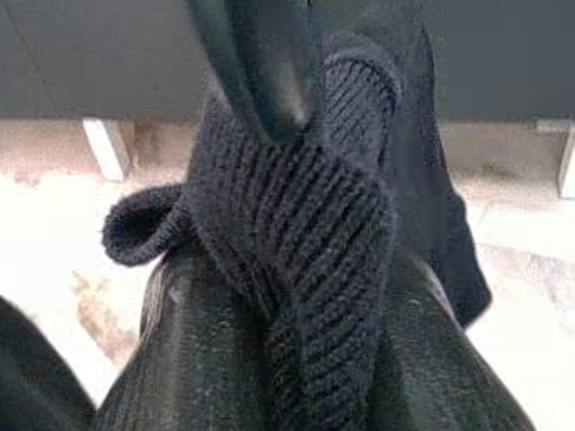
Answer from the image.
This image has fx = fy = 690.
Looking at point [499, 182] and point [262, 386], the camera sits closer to point [262, 386].
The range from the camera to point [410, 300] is three inches.
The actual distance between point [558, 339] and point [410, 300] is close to thirty-four inches.
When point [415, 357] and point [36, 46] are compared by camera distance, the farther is point [36, 46].
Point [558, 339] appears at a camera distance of thirty-four inches.
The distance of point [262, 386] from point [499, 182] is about thirty-nine inches.
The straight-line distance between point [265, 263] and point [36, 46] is thirty-four inches.
